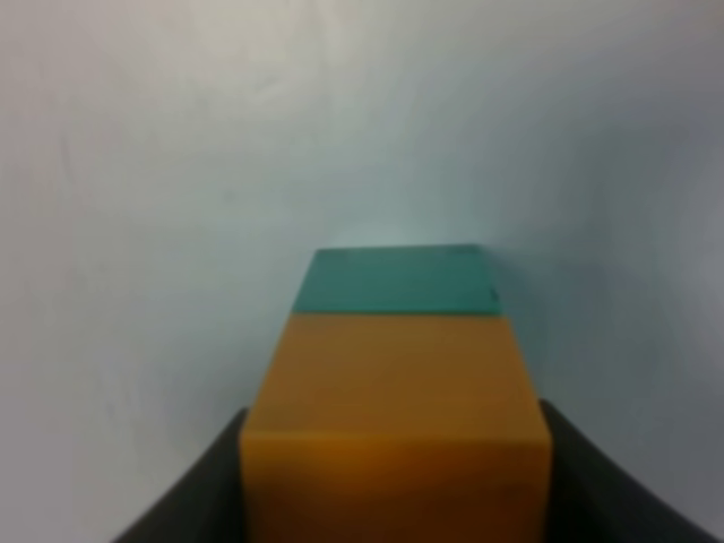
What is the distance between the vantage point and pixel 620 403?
17.5cm

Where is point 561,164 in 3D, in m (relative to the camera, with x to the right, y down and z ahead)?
(0.044, -0.024, 0.156)

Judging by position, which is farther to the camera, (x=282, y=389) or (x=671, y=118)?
(x=671, y=118)

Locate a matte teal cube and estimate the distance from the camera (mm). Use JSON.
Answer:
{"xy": [397, 281], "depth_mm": 146}

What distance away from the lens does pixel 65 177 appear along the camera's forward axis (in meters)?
0.157

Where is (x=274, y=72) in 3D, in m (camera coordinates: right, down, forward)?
(-0.019, -0.043, 0.150)

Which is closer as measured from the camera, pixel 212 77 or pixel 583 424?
pixel 212 77

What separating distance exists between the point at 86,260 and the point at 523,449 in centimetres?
11.2

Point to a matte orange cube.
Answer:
(397,417)

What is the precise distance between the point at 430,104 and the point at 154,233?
7.0 centimetres

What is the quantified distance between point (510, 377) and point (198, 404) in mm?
92

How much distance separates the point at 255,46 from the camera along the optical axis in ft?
0.486

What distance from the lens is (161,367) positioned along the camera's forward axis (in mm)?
173

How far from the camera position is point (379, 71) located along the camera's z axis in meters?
0.149

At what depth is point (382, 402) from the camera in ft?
0.355

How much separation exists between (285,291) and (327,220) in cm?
2.0

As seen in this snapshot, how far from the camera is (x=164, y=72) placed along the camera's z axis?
0.150m

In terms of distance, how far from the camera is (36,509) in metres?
0.185

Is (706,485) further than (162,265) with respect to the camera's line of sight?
No
